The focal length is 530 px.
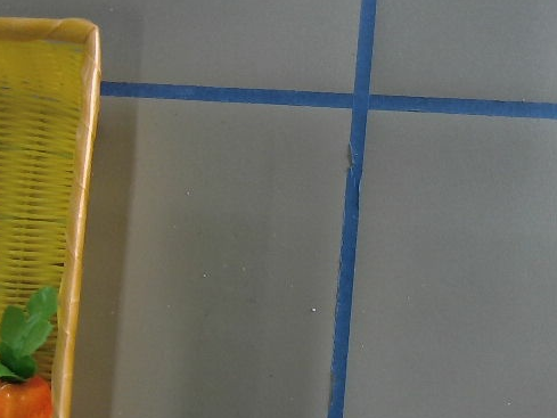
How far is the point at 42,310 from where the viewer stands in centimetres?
35.4

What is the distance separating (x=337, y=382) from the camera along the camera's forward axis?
1.137 ft

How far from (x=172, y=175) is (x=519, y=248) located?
0.236 m

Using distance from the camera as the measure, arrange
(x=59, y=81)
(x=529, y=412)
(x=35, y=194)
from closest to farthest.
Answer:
(x=529, y=412) < (x=59, y=81) < (x=35, y=194)

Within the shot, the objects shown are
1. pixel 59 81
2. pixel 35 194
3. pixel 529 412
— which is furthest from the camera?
pixel 35 194

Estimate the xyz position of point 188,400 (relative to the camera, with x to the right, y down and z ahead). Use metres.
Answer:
(-0.061, 0.130, 0.361)

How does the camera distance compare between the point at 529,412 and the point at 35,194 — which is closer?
the point at 529,412

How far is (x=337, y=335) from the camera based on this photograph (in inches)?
13.68

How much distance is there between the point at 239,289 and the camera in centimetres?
35.9

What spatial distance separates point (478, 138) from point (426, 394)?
17.1cm

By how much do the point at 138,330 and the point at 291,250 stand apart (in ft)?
0.391

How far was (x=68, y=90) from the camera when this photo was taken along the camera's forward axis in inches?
14.21

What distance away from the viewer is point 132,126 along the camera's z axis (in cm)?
37.5

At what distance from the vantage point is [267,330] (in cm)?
35.5

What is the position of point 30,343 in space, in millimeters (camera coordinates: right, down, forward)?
(-157, 85, 343)

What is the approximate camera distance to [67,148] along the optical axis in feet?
1.230

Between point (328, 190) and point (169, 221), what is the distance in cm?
11.2

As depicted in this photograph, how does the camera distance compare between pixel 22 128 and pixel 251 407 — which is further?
pixel 22 128

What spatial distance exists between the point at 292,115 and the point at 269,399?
0.192 metres

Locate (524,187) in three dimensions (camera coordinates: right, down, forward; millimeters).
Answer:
(159, -14, 331)

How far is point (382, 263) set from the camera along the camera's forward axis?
0.344 metres

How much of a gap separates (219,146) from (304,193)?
67 mm

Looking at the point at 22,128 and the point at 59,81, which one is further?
the point at 22,128
